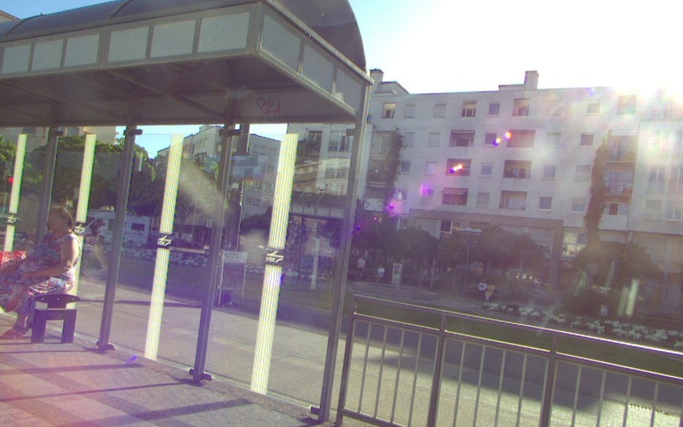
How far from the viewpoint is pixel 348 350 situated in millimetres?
8612

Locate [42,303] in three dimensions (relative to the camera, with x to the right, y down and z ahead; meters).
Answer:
(-2.87, 0.83, 5.02)

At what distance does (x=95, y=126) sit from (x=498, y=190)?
49.7 m

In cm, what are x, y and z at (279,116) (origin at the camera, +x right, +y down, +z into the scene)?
(-53, -78, 458)

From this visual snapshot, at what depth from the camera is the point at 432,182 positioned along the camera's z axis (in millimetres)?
55321

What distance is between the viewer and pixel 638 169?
46285 millimetres

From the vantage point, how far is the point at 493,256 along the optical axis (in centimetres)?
3921

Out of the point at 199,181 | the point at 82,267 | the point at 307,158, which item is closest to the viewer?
the point at 82,267

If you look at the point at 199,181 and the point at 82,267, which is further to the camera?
the point at 199,181

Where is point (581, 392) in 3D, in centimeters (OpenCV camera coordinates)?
(363, 262, 819)

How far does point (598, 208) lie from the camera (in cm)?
4750

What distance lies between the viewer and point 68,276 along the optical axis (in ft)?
17.7

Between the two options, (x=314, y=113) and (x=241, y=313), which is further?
(x=241, y=313)

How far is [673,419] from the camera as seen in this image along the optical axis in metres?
7.05

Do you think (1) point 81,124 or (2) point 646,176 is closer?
(1) point 81,124

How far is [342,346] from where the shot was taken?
8.96 metres

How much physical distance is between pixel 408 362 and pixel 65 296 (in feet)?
16.9

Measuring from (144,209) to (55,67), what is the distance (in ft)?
155

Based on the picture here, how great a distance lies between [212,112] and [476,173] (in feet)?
166

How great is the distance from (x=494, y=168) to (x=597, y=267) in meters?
24.5

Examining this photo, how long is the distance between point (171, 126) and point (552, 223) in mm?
48949

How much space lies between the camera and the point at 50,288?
5172 millimetres

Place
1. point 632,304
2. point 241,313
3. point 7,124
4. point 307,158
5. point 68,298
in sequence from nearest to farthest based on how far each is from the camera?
point 68,298, point 7,124, point 241,313, point 632,304, point 307,158
